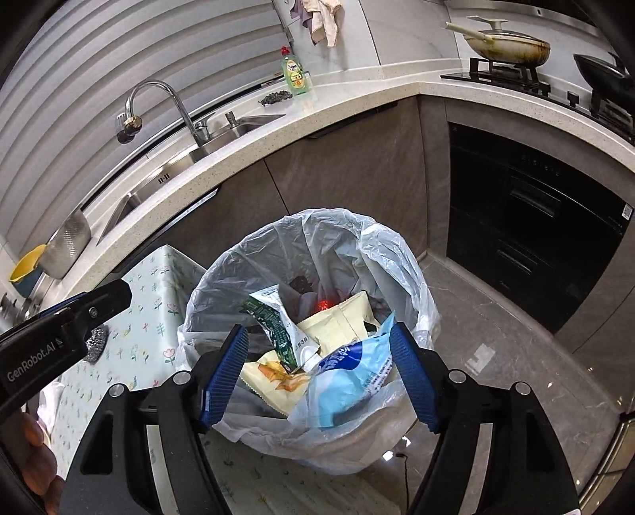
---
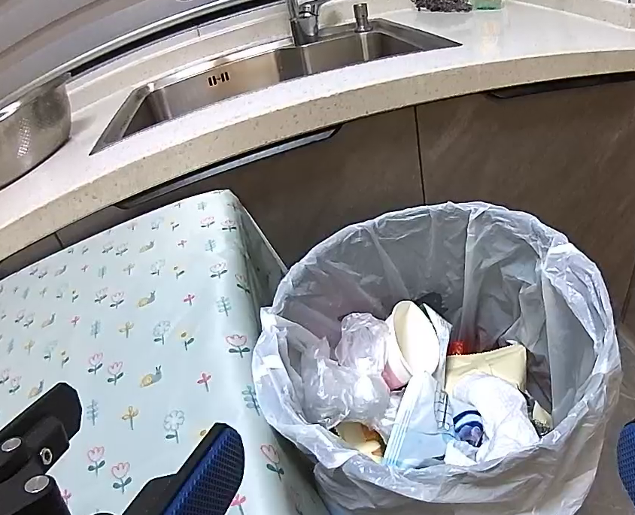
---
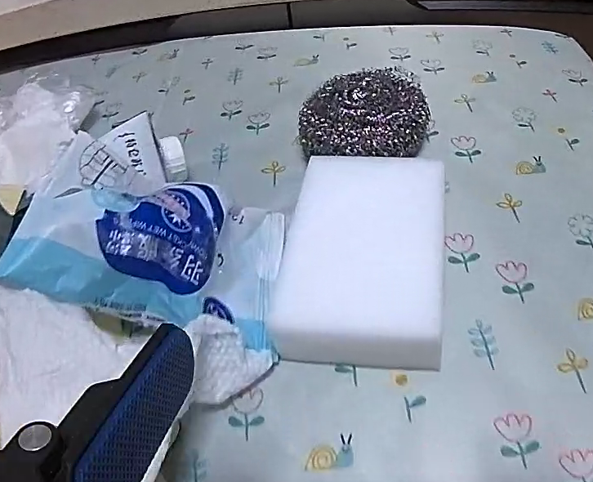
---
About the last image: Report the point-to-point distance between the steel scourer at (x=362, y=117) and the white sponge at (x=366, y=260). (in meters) Looks like 0.096 m.
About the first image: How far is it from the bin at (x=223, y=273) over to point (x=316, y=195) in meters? They're about 0.365 m apart.
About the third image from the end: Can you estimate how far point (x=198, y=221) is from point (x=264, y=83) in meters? Looks like 0.816 m.
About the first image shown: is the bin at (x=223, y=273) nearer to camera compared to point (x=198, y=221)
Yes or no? yes
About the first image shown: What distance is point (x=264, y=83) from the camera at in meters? About 0.842 m from the camera.
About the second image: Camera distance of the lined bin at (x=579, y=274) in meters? I'd estimate 0.297 m.
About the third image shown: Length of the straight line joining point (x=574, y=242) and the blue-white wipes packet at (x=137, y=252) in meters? Approximately 0.207 m.
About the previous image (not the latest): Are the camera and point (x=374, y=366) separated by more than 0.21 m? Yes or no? yes
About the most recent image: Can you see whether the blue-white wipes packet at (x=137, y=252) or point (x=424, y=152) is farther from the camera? I'd go with point (x=424, y=152).
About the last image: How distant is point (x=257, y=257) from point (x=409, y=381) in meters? They're about 0.095 m apart.
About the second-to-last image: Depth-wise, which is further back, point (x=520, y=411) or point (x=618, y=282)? Point (x=618, y=282) is farther.
